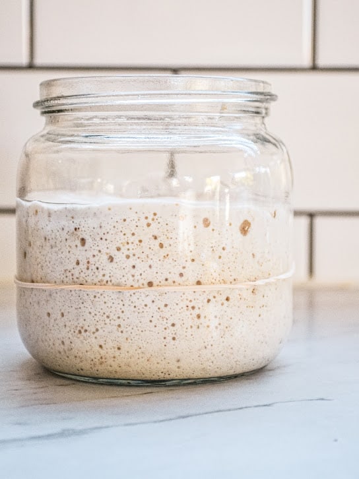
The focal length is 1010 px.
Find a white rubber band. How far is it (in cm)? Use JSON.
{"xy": [158, 287], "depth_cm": 38.7}
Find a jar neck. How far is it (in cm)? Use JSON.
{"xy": [153, 121], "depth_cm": 40.9}
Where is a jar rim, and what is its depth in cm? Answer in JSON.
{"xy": [150, 90], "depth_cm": 40.1}
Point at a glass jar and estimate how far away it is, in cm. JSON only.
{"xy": [153, 231], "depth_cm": 38.7}
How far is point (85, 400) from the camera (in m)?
0.385
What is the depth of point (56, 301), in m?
0.400
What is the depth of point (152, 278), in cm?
38.8
